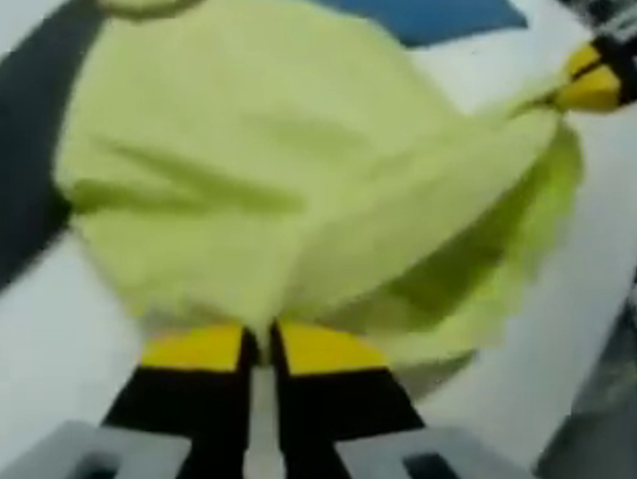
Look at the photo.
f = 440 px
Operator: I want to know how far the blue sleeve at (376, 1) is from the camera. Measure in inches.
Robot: It's about 16.7 in away.
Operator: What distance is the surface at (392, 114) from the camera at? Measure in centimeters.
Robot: Looks like 34.1 cm.
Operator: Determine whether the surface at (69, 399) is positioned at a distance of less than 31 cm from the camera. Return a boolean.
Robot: True
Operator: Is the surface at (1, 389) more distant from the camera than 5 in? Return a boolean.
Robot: True
